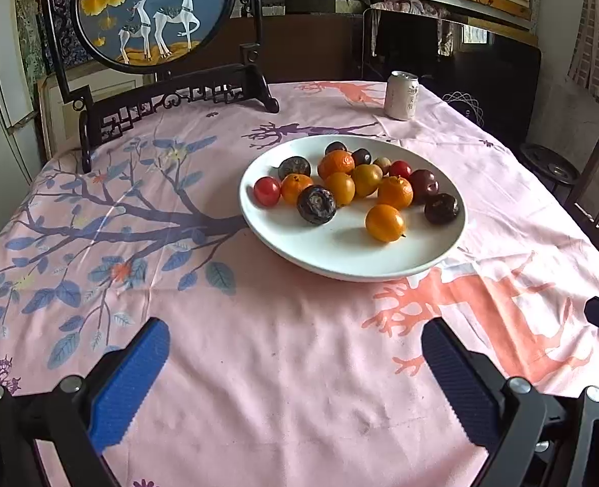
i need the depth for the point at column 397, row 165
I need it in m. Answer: 0.374 m.
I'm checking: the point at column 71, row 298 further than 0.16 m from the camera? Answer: Yes.
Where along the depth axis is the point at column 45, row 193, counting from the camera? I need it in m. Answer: 0.386 m.
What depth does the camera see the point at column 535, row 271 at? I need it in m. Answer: 0.284 m.
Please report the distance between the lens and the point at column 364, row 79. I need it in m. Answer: 1.147 m.
